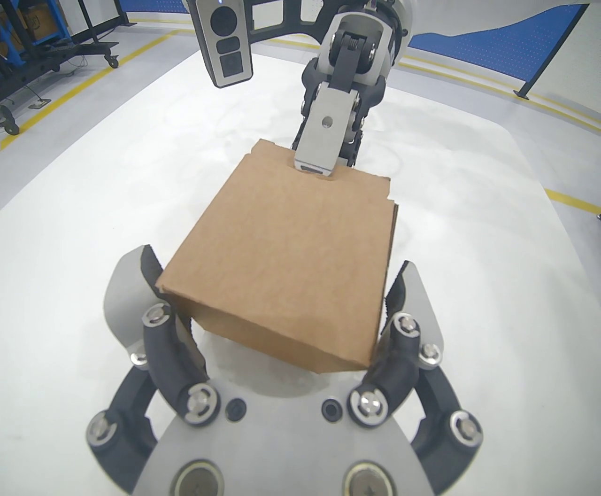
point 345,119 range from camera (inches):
5.0
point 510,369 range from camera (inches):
6.2
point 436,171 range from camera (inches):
11.1
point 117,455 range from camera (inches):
2.1
